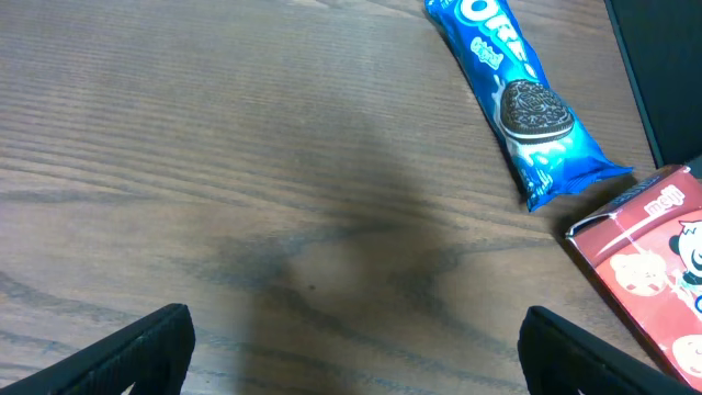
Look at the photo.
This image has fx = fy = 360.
Operator: Suppose a sheet of paper hides the photo's right half. Would most of the blue packet at (559,159) be hidden?
Robot: yes
Operator: To slide the Hello Panda box at (637,240) toward the centre of the photo, which side of it should I push, right or left?
Robot: right
